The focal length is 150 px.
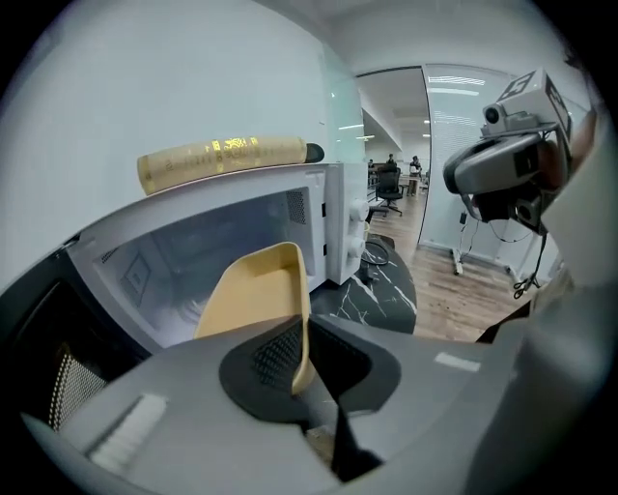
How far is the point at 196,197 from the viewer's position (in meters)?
0.117

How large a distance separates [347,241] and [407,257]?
5.699 ft

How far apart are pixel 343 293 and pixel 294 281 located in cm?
16.9

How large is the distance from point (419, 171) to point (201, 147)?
16.484ft

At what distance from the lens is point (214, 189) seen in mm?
127

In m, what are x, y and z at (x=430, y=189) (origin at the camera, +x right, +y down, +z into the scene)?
(1.517, -0.703, 1.442)

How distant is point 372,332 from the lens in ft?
0.242

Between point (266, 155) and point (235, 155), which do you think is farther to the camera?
point (266, 155)

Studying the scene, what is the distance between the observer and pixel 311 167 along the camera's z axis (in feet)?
0.643

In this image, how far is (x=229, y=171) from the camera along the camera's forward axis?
5.67 inches

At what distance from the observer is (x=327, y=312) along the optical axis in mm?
264

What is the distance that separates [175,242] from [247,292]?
28.4cm

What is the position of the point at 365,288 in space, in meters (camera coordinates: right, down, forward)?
(0.127, 0.095, 0.307)

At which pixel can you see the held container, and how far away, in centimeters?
[254, 300], 17.0 centimeters

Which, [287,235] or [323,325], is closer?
[323,325]

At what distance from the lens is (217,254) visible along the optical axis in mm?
351

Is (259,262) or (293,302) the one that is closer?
(293,302)

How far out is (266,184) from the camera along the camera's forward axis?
0.533 feet
